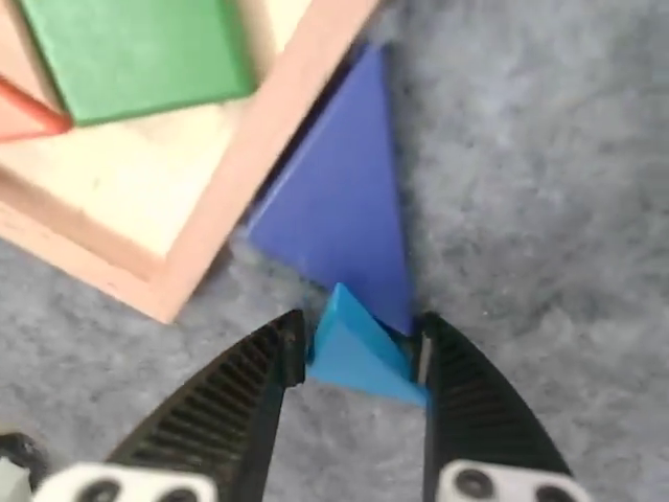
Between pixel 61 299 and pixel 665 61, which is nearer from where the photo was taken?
pixel 665 61

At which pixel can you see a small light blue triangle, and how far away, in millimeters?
[355, 365], 116 millimeters

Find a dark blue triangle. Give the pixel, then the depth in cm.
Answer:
(339, 209), 10.8 cm

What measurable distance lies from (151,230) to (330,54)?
0.197ft

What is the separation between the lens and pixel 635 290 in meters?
0.114

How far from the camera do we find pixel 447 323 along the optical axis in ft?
0.391

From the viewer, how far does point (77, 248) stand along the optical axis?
0.114m

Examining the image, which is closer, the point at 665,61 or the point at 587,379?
the point at 665,61

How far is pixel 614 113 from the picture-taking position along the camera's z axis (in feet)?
0.308

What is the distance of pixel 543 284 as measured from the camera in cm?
11.4

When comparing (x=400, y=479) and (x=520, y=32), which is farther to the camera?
(x=400, y=479)

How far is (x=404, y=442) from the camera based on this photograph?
0.473 ft

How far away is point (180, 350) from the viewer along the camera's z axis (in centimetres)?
13.1

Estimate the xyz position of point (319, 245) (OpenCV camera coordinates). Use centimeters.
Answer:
(-0.2, 0.0, 11.2)

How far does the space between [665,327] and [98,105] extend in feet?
0.461

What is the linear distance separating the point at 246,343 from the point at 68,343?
0.057 metres

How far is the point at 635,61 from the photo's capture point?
0.292 ft

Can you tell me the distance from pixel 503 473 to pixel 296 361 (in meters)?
0.053

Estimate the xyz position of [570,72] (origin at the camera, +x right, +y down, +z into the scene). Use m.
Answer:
(0.046, -0.033, 0.091)
